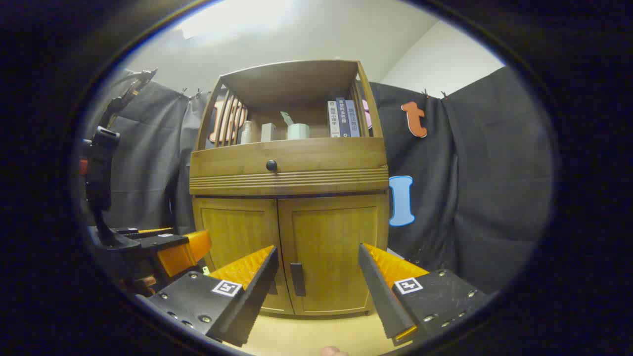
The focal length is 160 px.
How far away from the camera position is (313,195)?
1.216 ft

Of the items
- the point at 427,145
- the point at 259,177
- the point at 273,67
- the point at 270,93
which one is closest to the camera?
the point at 259,177

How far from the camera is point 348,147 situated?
1.224ft

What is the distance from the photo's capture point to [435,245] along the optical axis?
0.750 m

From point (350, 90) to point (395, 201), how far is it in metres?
0.819

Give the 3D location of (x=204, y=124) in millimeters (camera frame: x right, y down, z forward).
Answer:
(-414, -240, 436)

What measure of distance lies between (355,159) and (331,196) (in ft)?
0.374

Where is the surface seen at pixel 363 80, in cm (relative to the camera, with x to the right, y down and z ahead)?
(18.2, -46.0, 49.1)

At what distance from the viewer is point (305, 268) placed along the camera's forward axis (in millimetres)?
360

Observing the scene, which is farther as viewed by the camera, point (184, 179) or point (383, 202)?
point (184, 179)

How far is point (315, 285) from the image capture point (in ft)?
1.169

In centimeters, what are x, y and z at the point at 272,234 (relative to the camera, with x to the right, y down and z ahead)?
(-11.2, 14.8, 36.4)

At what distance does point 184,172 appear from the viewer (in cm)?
74.7

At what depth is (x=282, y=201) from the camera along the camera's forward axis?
367 mm

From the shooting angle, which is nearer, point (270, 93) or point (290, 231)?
point (290, 231)

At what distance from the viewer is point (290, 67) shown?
53.7 centimetres

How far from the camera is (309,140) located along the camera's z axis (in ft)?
1.238

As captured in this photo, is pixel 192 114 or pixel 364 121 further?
pixel 192 114

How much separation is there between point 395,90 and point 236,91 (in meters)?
1.171

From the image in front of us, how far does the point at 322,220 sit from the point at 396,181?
798 mm

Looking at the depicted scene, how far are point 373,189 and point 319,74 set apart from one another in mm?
668

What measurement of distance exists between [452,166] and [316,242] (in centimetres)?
91.2

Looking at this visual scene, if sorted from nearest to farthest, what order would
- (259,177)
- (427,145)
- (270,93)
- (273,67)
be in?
(259,177) < (273,67) < (270,93) < (427,145)
